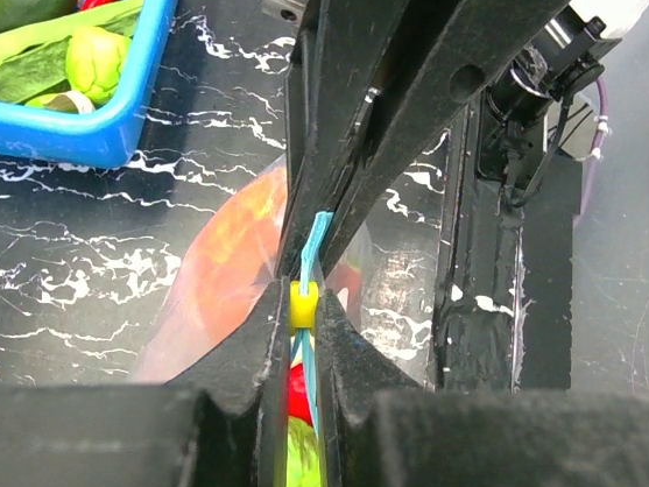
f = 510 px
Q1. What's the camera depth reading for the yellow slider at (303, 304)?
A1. 5.4in.

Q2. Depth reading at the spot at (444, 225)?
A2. 19.7in.

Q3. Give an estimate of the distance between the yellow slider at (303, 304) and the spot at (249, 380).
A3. 2.2in.

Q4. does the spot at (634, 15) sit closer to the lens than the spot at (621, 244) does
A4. Yes.

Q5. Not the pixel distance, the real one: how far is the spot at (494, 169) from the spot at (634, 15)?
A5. 6.9in.

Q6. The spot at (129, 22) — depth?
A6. 19.1in.

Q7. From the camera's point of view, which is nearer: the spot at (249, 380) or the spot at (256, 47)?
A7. The spot at (249, 380).

